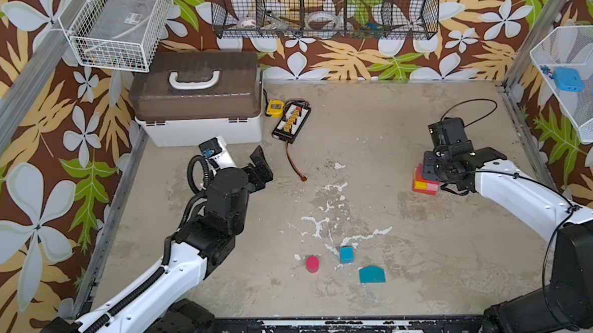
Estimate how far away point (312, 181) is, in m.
1.001
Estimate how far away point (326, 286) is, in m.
0.833
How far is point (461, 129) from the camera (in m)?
0.718
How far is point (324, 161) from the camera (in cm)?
103.4
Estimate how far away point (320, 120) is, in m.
1.138
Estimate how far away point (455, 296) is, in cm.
82.2
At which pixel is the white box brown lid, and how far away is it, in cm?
(226, 93), 89.0 cm
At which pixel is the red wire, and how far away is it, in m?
(303, 177), 1.000 m
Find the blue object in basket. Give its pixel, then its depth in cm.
(570, 79), 87.4 cm
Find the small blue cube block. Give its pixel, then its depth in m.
(348, 254), 0.869 m
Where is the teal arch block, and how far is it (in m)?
(369, 274), 0.851 m
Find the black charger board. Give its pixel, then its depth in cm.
(297, 111), 112.7 cm
